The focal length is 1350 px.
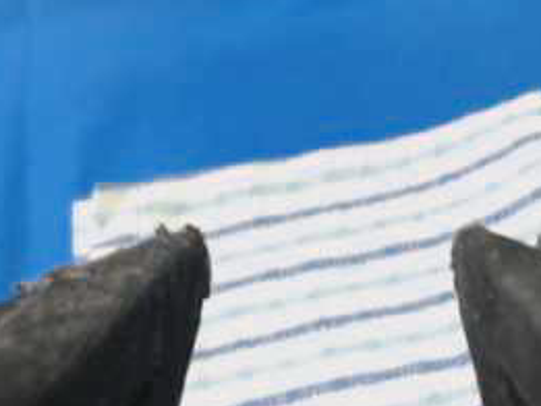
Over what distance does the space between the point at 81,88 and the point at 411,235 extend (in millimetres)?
171

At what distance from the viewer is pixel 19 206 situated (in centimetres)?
49.5

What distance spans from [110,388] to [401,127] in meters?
0.39

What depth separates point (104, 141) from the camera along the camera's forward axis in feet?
1.69

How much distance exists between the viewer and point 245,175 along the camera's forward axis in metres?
0.47

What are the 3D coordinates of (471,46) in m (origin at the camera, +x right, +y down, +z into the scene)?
(0.079, -0.061, 0.525)

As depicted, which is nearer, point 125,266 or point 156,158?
point 125,266

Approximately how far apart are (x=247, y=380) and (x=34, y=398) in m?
0.31

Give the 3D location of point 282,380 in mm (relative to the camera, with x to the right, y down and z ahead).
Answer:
(4, 52, 399)

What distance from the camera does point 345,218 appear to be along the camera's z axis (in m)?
0.45

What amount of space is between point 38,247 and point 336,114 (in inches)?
4.74

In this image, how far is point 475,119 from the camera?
0.47m

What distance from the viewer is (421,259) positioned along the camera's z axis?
429 mm

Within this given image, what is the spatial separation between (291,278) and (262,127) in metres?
0.09

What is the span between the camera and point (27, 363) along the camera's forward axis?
10.5 cm

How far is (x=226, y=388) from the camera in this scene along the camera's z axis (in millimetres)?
401

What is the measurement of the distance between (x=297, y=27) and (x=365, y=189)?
11.7cm

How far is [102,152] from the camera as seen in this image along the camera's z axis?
511 millimetres

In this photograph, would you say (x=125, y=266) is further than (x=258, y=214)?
No

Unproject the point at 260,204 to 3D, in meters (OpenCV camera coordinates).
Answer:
(-0.003, 0.000, 0.461)
